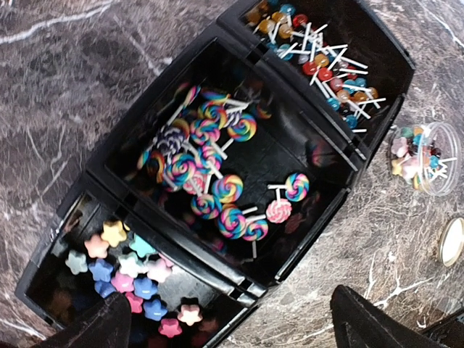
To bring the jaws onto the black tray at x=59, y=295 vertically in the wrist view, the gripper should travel 7.3 cm down.
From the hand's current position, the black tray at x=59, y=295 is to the left.
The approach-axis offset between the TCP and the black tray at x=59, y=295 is 4.3 cm.
